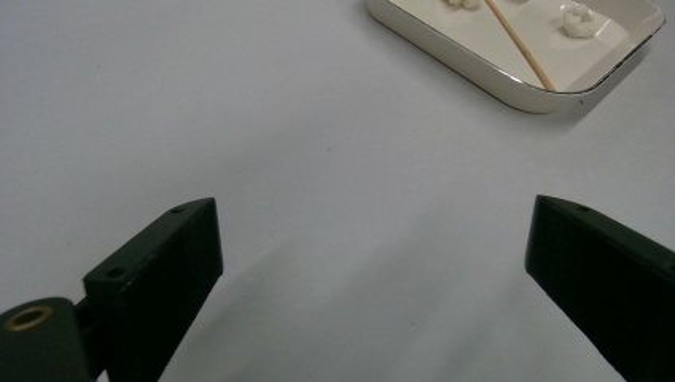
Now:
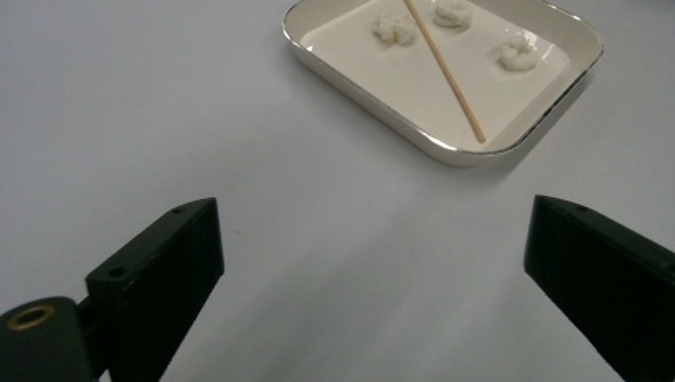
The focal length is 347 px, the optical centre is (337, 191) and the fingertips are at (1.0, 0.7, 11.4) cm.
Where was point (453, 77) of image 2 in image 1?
[519, 38]
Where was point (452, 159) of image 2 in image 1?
[525, 102]
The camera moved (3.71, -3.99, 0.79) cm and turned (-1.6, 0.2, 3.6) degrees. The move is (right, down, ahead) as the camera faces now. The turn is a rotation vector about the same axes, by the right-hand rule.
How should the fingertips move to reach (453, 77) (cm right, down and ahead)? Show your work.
Same point in image 1: (519, 38)
Lens distortion: small
Without the rotation = (519, 38) rotated by (1.6, -0.2, -3.6) degrees = (509, 15)
Parallax in y = 15 − 77 = -62 px
Pixels from centre = 15 − 191 = -176 px
Depth = (focal length × move down − pixels from centre × move ahead) / parallax = (347 × (-3.99) − (-176) × 0.79) / (-62) = (-1384.53 − (-139.04)) / (-62) = -1245.49 / (-62) = 20.1 cm
Right of the camera = (x − centre x) × depth / focal length = (453 − 337) × 20.1 / 347 = 6.7 cm
Down from the camera = (y − centre y) × depth / focal length = (77 − 191) × 20.1 / 347 = -6.6 cm
From the fingertips = (right, down, depth) − fingertips = (6.7, -6.6, 20.1) − (1.0, 0.7, 11.4) = (5.7, -7.3, 8.7) cm
Between the fingers? no
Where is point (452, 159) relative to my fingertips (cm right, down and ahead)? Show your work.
Same point in image 1: (525, 102)
Lens distortion: small
Without the rotation = (525, 102) rotated by (1.6, -0.2, -3.6) degrees = (519, 80)
Parallax in y = 80 − 159 = -79 px
Pixels from centre = 80 − 191 = -111 px
Depth = (focal length × move down − pixels from centre × move ahead) / parallax = (347 × (-3.99) − (-111) × 0.79) / (-79) = (-1384.53 − (-87.69)) / (-79) = -1296.84 / (-79) = 16.4 cm
Right of the camera = (x − centre x) × depth / focal length = (452 − 337) × 16.4 / 347 = 5.4 cm
Down from the camera = (y − centre y) × depth / focal length = (159 − 191) × 16.4 / 347 = -1.5 cm
From the fingertips = (right, down, depth) − fingertips = (5.4, -1.5, 16.4) − (1.0, 0.7, 11.4) = (4.4, -2.2, 5.0) cm
Between the fingers? no
